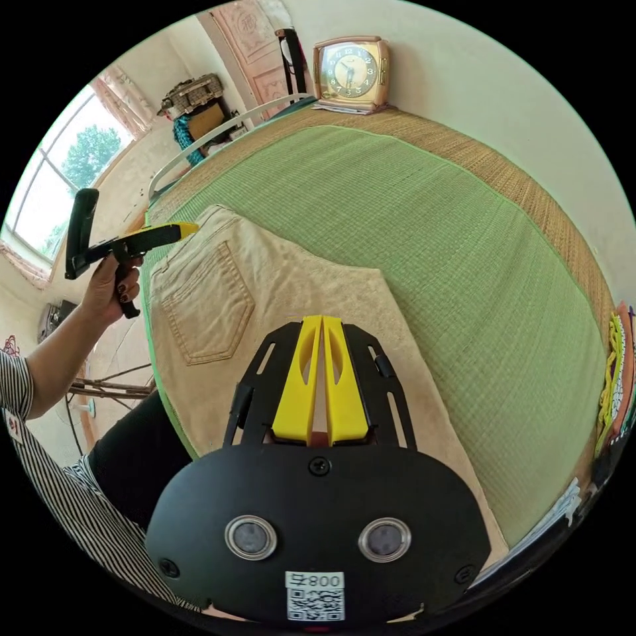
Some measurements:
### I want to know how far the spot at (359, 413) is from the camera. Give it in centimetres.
about 6.6 cm

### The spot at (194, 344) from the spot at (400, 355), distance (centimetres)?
about 23.6 cm

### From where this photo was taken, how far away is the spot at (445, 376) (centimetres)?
about 15.8 cm

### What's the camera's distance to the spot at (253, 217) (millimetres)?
about 263 mm

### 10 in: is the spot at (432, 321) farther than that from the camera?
no

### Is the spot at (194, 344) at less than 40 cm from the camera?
yes

